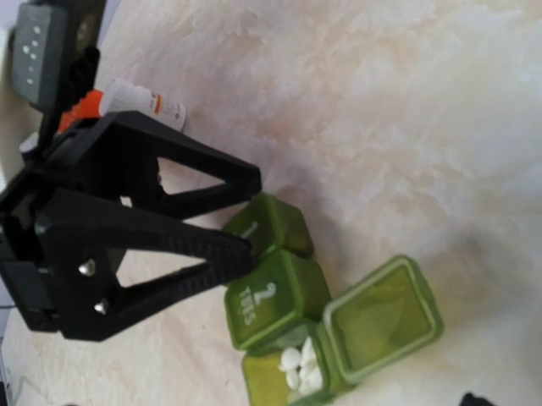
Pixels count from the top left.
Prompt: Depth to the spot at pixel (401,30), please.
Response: 18.1 centimeters

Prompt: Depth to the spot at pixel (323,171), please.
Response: 19.5 centimeters

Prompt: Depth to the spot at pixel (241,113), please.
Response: 26.1 centimeters

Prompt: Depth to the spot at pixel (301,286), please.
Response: 15.6 centimeters

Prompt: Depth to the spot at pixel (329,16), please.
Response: 22.3 centimeters

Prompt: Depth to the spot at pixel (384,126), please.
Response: 17.5 centimeters

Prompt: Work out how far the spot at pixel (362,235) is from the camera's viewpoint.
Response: 16.9 centimeters

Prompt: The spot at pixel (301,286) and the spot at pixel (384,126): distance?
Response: 7.5 centimeters

